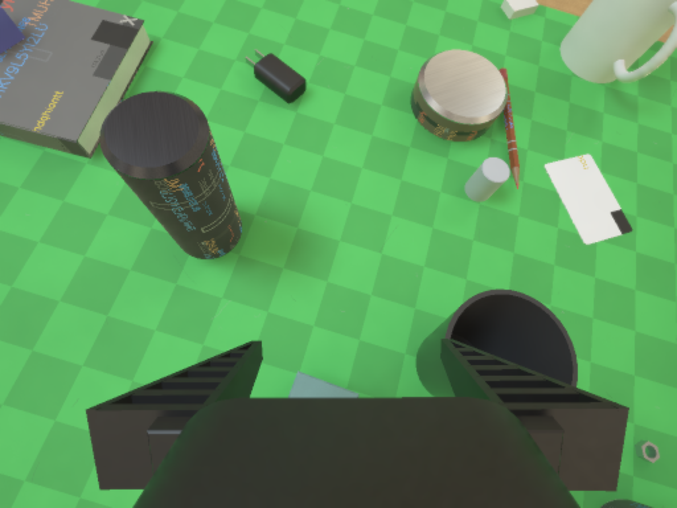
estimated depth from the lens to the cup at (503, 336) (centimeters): 27
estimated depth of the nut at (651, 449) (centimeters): 29
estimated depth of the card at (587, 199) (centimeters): 36
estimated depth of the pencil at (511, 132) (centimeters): 37
